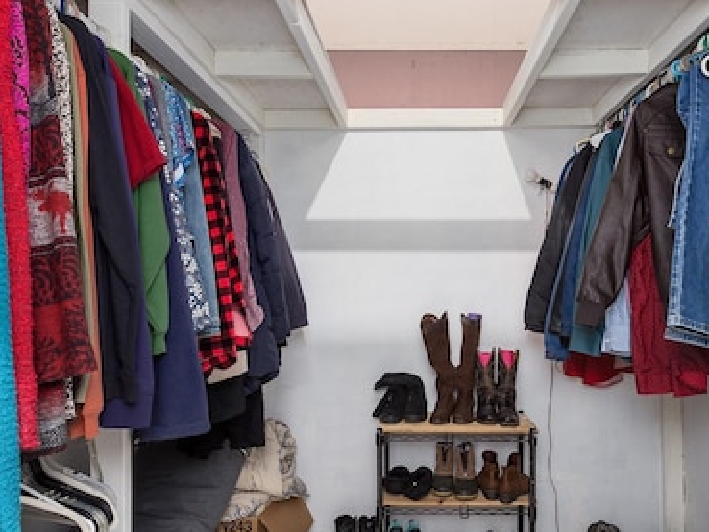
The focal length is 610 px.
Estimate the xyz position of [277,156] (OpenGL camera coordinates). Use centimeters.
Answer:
(-33, 49, -285)

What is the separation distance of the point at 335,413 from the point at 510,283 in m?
0.97

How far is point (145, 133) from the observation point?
1.21 meters

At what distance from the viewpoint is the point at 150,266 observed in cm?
117

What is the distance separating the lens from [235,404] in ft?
5.34

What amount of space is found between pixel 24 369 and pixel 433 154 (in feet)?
7.14

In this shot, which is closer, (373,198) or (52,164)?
(52,164)

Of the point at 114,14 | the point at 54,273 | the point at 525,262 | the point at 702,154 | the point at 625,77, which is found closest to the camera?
the point at 54,273

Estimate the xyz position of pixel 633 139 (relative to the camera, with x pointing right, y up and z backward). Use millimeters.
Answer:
(687, 312, -1449)

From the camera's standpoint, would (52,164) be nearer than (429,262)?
Yes

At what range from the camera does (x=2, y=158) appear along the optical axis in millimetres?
845

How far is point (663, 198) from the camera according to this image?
136cm

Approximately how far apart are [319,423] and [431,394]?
0.52m

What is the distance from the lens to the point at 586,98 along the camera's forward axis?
250 cm

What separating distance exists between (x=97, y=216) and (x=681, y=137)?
1.25 m

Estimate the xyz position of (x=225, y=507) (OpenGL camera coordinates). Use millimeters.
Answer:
(-424, -819, -2102)

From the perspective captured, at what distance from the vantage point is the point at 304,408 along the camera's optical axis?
276cm

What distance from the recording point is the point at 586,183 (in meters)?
1.80

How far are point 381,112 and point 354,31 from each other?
477 mm

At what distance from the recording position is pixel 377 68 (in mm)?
3050

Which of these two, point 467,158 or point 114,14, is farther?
point 467,158

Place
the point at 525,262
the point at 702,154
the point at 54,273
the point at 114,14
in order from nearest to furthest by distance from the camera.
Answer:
the point at 54,273 < the point at 702,154 < the point at 114,14 < the point at 525,262

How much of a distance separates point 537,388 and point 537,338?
22 cm
